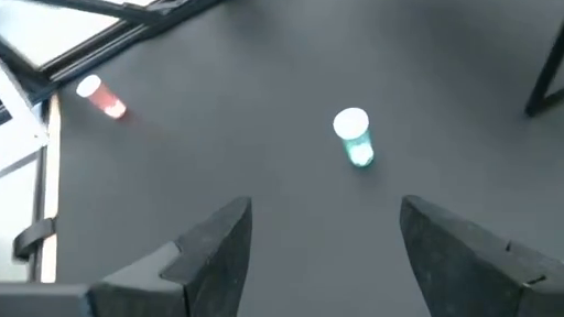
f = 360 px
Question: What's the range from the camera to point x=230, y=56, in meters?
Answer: 0.489 m from the camera.

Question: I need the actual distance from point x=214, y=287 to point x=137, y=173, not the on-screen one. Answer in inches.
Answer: Around 15.7 in.

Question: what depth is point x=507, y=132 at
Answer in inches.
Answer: It's 12.1 in away.

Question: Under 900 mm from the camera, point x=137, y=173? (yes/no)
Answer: yes

